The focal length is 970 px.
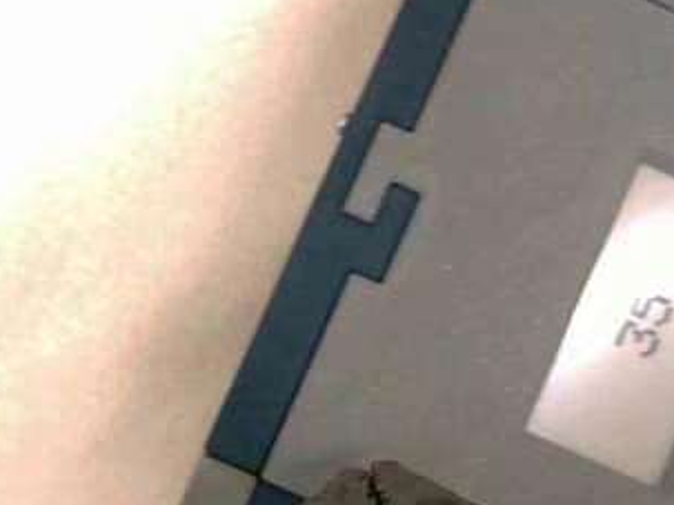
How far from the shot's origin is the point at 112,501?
0.509 feet

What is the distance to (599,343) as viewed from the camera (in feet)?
0.530

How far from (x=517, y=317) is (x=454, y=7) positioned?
52mm

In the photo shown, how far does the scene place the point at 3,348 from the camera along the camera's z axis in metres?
0.157

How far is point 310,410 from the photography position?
0.157 metres

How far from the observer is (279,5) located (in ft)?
0.545

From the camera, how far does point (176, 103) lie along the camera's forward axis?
16.3 centimetres

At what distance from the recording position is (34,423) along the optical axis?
6.14 inches

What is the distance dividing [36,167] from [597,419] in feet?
0.336

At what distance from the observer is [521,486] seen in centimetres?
15.8

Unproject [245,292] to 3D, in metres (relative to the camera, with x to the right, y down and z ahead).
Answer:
(-0.015, 0.007, 0.161)

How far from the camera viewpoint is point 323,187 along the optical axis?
0.160m

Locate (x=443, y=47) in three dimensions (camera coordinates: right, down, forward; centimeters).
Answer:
(1.7, -3.3, 16.4)

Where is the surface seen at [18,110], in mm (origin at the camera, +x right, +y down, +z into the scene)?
(-53, -24, 162)

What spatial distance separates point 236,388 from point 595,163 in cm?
7.0

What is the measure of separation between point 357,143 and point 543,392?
0.052 meters

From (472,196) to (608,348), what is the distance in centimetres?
3.4

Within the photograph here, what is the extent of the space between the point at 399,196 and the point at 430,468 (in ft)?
0.148
